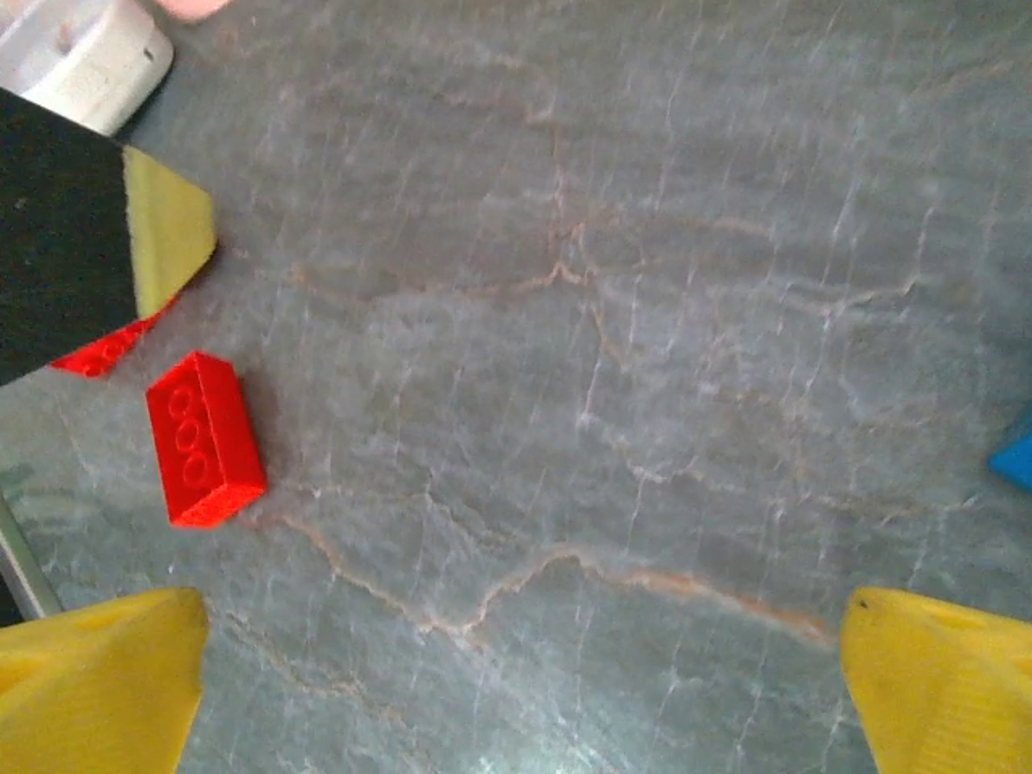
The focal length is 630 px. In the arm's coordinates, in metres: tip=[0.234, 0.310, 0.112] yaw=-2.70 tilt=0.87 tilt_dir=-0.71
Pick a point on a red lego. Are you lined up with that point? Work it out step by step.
Red lego: at (200, 439)
Going straight down, the gripper lands at: (674, 606)
Error right in the picture ≈ -0.173 m
Error up in the picture ≈ 0.061 m
Picture right, in the arm's axes = (cos(yaw), sin(yaw)) = (cos(-2.70), sin(-2.70)) = (-0.904, -0.427)
Picture up, in the arm's axes = (-sin(yaw), cos(yaw)) = (0.427, -0.904)
Move = error right × picture right + error up × picture up = -0.173 × (-0.904, -0.427) + 0.061 × (0.427, -0.904) = (0.182, 0.019) m
New position = tip + move = (0.234, 0.310) + (0.182, 0.019) = (0.416, 0.329) m
Length of the move = √(0.182² + 0.019²) = 0.183 m
Lined up (within 0.02 m)? 0.183 ≥ 0.02, so no
